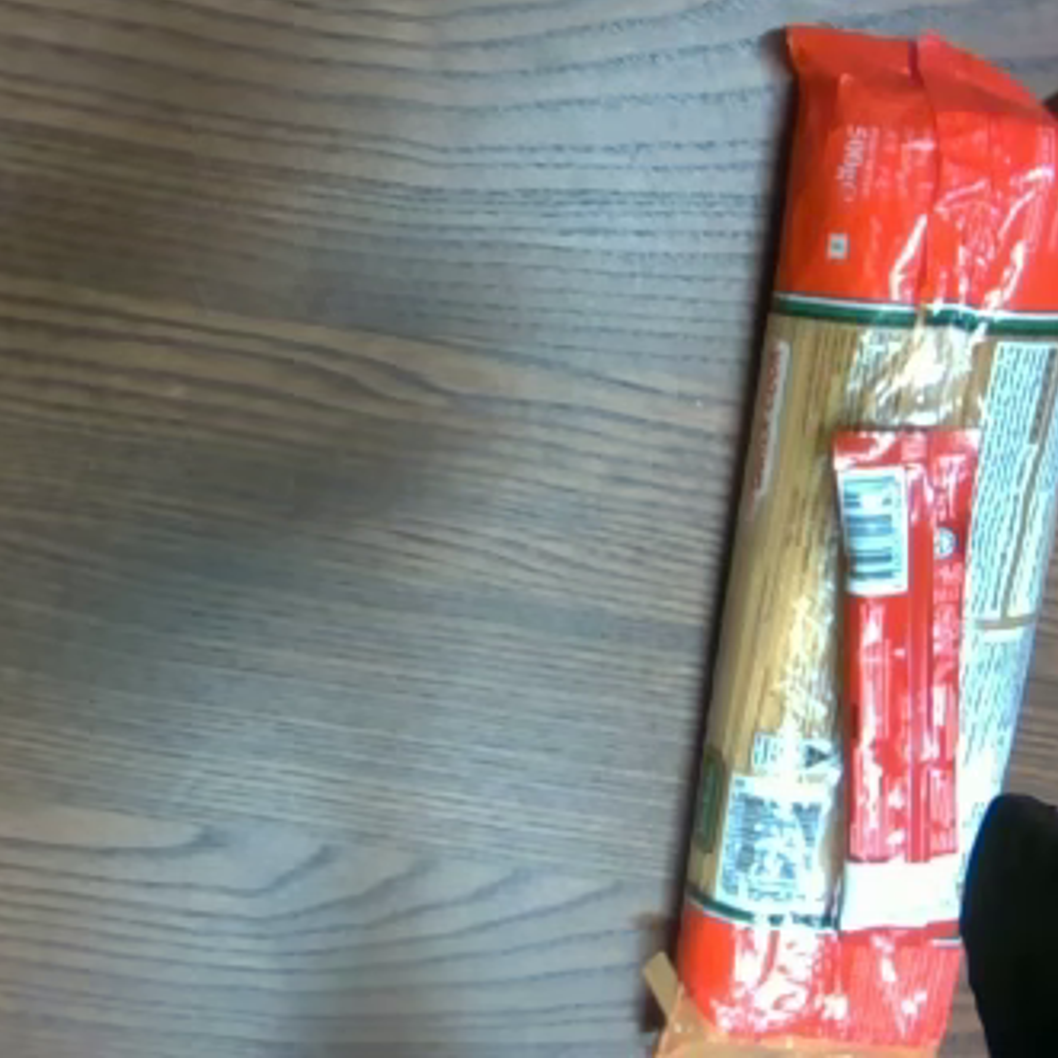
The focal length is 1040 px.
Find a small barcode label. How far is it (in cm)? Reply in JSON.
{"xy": [877, 484], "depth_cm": 25.6}
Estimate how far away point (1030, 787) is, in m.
0.327
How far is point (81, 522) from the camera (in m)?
0.301
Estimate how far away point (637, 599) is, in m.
0.308
